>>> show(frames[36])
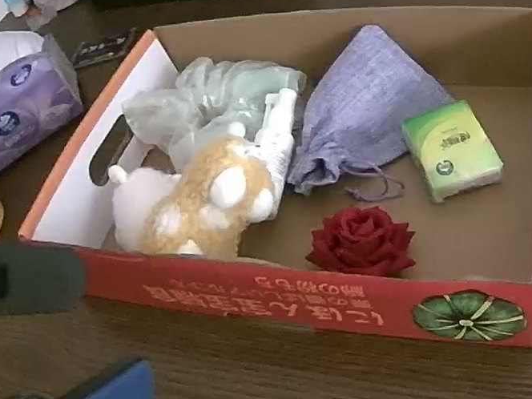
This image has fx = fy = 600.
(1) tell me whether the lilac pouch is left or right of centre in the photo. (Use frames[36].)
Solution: right
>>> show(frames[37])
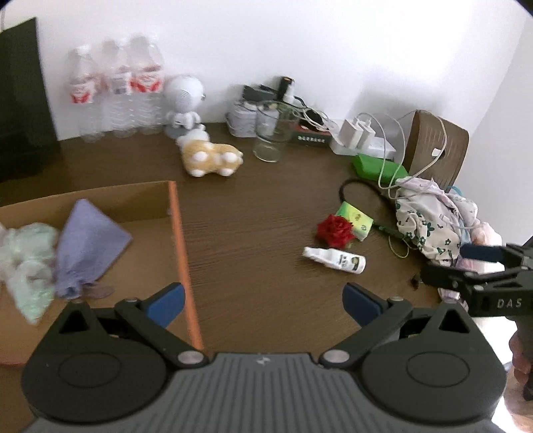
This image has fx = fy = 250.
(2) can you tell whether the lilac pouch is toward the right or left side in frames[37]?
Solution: left
